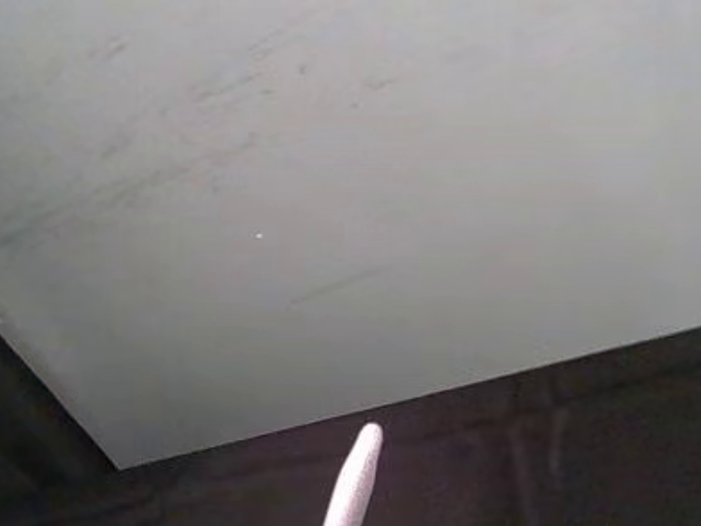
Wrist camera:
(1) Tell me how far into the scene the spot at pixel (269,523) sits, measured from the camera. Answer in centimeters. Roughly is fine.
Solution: 43 centimeters
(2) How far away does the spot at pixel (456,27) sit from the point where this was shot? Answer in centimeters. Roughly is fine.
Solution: 65 centimeters
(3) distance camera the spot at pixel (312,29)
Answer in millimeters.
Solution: 668 millimeters
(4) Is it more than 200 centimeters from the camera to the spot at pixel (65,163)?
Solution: no
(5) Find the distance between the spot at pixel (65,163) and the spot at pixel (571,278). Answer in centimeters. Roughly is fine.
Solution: 57 centimeters
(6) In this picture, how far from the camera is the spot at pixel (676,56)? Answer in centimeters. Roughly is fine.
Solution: 64 centimeters
